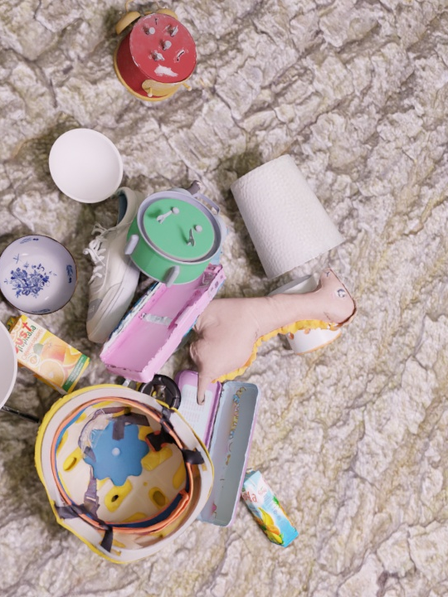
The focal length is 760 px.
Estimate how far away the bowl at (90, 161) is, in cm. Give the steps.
Edge pixels: (86, 128), (86, 203)
Actual span across the view ≈ 11.0 cm
Span in the image = 203 − 128 = 75 px
Depth = focal length × actual span ÷ span in the image = 760 × 11.0 ÷ 75 = 111.5 cm
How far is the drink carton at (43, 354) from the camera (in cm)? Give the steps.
Edge pixels: (7, 323), (83, 374)
Actual span across the view ≈ 12.8 cm
Span in the image = √((83 − 7)² + (374 − 323)²) = 92 px
Depth = focal length × actual span ÷ span in the image = 760 × 12.8 ÷ 92 = 105.7 cm
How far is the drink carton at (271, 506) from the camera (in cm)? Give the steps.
Edge pixels: (245, 475), (289, 545)
Actual span across the view ≈ 12.6 cm
Span in the image = √((289 − 245)² + (545 − 475)²) = 83 px
Depth = focal length × actual span ÷ span in the image = 760 × 12.6 ÷ 83 = 115.4 cm
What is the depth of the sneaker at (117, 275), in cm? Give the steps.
Edge pixels: (118, 189), (108, 338)
Actual span across the view ≈ 21.5 cm
Span in the image = √((118 − 108)² + (338 − 189)²) = 149 px
Depth = focal length × actual span ÷ span in the image = 760 × 21.5 ÷ 149 = 109.7 cm
